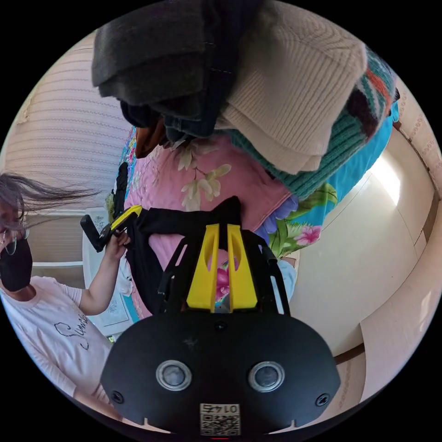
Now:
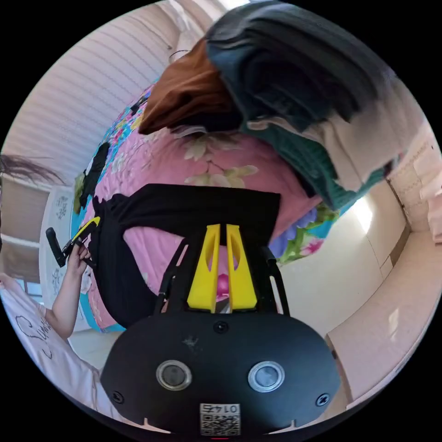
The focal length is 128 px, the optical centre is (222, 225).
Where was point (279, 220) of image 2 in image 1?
[254, 215]
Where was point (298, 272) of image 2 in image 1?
[325, 257]
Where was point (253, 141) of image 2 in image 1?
[227, 137]
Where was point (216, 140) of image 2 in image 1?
[198, 146]
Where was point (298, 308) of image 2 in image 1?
[328, 295]
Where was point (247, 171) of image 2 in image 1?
[223, 170]
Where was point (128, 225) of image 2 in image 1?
[150, 233]
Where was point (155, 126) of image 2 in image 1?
[147, 150]
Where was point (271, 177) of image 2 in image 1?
[243, 172]
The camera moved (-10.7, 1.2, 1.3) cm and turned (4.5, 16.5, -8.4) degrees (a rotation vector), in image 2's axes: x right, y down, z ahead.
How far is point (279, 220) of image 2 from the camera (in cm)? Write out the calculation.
In image 1: (254, 215)
Lens distortion: small
Corrected for the turn = (254, 215) rotated by (-4.5, -16.5, 8.4) degrees = (217, 227)
Shift in x = 217 − 279 = -62 px
Pixels from centre = 217 − 222 = -5 px
Depth = (focal length × move right − pixels from centre × move ahead) ÷ shift = (128 × (-10.7) − (-5) × 1.3) ÷ (-62) = (-1369.6 − (-6.5)) ÷ (-62) = -1363.1 ÷ (-62) = 22.0 cm
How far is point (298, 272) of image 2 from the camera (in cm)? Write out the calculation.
In image 1: (325, 257)
Lens distortion: too large to triangulate
Depth by eye ≈ 69.9 cm
